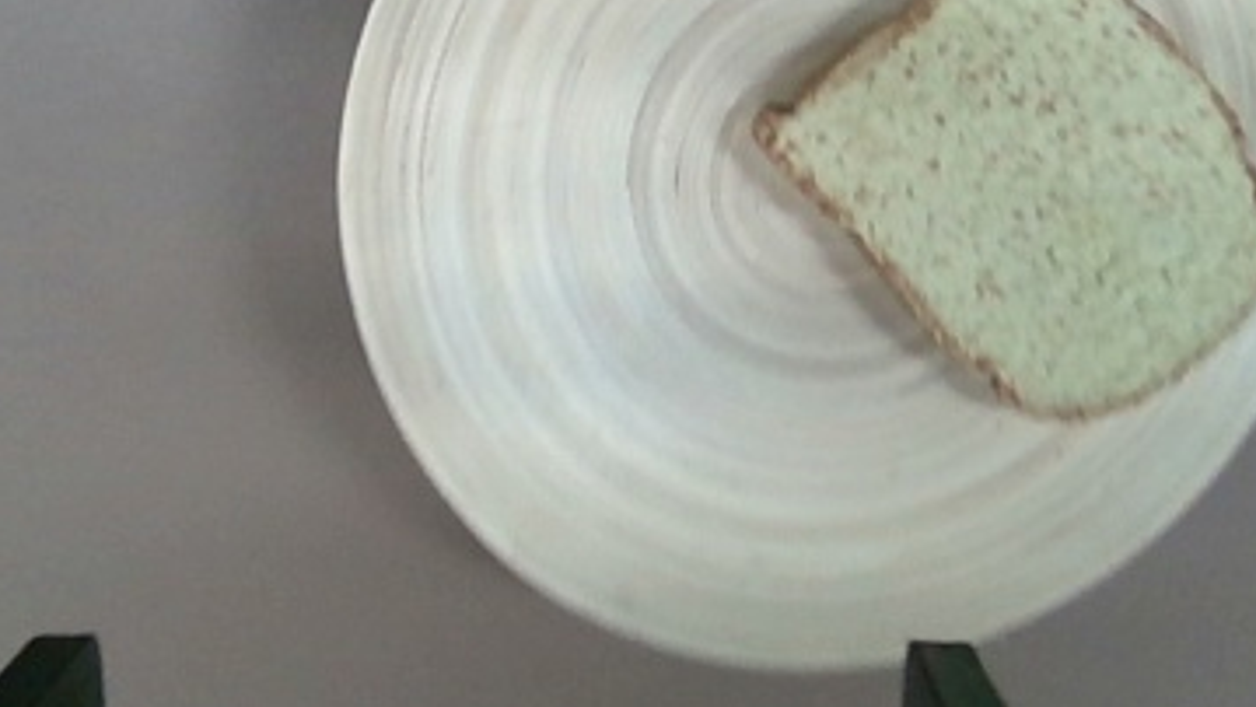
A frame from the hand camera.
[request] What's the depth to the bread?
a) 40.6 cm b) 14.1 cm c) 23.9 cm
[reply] a)
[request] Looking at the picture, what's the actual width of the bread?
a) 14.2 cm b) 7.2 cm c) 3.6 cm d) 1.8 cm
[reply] a)
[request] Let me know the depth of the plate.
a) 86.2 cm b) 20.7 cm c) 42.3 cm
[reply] c)
